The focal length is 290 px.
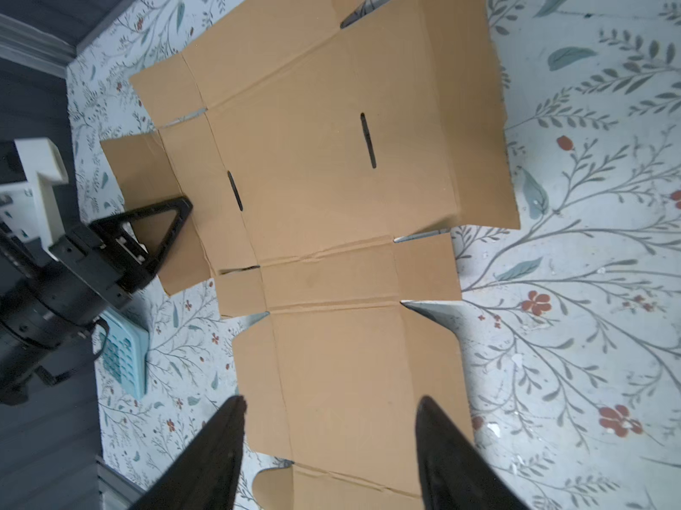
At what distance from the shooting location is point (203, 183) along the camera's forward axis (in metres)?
0.295

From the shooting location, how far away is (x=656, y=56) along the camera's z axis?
0.523ft

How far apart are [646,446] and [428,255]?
160 millimetres

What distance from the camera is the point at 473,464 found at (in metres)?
0.070

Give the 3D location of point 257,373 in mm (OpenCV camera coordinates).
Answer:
(-95, 125, 324)

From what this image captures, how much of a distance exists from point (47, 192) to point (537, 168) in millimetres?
365

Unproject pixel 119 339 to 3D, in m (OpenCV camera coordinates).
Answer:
(-0.339, 0.121, 0.430)

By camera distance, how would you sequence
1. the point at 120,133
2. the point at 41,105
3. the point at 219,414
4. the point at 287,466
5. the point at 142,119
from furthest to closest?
1. the point at 41,105
2. the point at 120,133
3. the point at 142,119
4. the point at 287,466
5. the point at 219,414

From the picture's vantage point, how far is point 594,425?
18.5 cm

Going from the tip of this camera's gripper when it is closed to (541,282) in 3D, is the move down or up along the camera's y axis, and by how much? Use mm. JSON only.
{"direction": "up", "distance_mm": 33}

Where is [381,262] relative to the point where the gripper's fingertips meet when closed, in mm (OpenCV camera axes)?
(36, -44, 146)

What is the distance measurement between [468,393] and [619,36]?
0.228 meters

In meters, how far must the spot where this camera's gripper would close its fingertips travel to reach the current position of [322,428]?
0.222

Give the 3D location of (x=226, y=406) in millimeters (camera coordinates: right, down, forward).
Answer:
(-33, 41, 83)

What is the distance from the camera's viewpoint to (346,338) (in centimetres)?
26.6

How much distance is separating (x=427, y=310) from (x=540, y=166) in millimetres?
119

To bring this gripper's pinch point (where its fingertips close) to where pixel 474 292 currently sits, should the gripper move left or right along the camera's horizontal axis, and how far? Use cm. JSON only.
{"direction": "right", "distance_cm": 10.0}

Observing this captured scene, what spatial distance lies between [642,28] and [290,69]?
8.94 inches

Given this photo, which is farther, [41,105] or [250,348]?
[41,105]

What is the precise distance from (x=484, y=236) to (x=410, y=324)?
0.084m

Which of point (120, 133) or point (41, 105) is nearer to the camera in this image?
point (120, 133)

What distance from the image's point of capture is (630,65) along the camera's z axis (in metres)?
0.165

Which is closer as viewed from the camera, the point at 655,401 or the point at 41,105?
the point at 655,401

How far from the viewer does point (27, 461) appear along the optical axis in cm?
48.9

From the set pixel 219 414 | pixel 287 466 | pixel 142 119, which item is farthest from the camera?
pixel 142 119

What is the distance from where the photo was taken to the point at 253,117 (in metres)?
0.263

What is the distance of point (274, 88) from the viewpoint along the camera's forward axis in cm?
25.0
